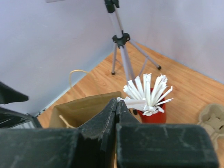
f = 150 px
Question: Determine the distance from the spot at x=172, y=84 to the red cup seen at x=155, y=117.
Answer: Just about 10.2 inches.

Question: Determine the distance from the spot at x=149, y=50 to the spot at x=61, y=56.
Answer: Just about 19.1 inches.

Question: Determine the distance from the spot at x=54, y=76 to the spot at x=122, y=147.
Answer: Just about 34.7 inches.

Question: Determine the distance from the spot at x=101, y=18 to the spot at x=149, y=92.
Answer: Just about 21.3 inches.

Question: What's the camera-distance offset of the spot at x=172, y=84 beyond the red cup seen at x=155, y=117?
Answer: Approximately 7.4 inches.

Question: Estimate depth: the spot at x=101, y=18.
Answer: Approximately 33.2 inches.

